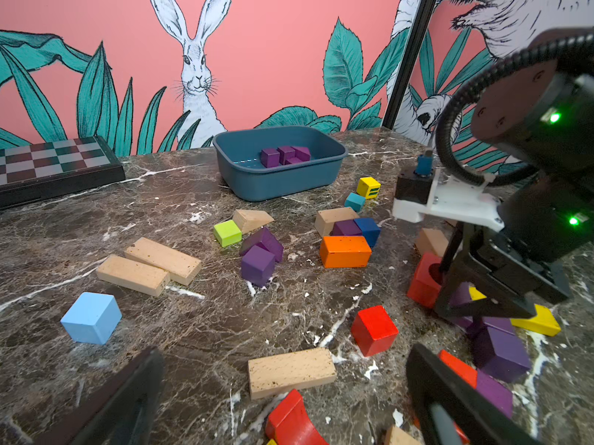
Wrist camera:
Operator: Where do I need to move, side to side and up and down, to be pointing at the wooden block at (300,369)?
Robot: Just 1.5 cm to the right and 11.9 cm down.
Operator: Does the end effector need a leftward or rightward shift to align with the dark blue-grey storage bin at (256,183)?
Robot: Pretty sure it's left.
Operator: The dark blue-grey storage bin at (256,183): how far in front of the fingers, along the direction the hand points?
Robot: Around 32.2 cm to go.
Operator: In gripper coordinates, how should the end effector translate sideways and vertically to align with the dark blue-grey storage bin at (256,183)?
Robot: To line the gripper up with the dark blue-grey storage bin at (256,183) in its own frame, it should move 4.4 cm to the left and 5.0 cm down.
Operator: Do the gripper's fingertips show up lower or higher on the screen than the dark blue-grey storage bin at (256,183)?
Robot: The gripper's fingertips are lower in the image.
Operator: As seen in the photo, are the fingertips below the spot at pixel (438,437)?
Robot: No.
